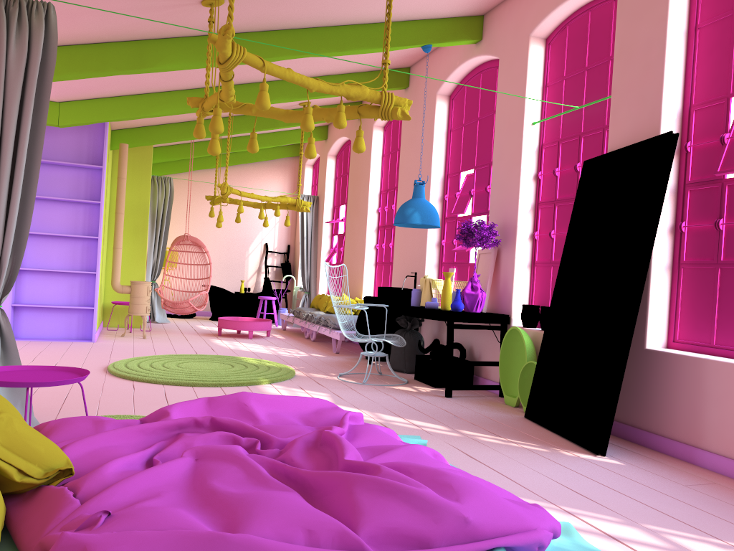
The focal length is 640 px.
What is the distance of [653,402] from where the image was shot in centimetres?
455

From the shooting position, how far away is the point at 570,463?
13.1 feet

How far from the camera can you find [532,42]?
6312mm

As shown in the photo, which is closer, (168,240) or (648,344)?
(648,344)

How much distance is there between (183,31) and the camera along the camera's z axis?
5.93 metres

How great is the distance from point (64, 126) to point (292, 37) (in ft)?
10.4

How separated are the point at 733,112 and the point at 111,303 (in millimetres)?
9912

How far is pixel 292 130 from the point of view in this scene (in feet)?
41.4

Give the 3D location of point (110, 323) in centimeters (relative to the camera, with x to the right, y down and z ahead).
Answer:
(-426, 68, 1057)

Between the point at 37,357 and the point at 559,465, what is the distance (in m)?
5.60

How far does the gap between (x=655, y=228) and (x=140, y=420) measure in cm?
342

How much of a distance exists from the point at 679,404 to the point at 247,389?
3557 millimetres

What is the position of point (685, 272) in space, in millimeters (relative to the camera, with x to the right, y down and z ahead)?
(2316, -72, 4620)

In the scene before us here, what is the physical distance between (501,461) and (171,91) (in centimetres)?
625

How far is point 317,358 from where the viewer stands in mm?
8314

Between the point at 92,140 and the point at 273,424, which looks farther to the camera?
the point at 92,140

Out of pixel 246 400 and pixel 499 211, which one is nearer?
pixel 246 400

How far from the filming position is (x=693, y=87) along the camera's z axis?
464 centimetres

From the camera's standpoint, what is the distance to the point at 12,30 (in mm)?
4065

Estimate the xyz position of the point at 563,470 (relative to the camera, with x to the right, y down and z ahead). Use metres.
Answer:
(1.19, 1.14, 3.85)

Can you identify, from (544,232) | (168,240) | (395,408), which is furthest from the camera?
(168,240)

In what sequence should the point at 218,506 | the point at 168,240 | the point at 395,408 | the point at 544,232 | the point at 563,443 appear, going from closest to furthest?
the point at 218,506 → the point at 563,443 → the point at 395,408 → the point at 544,232 → the point at 168,240

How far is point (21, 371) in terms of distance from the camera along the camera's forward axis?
12.0ft
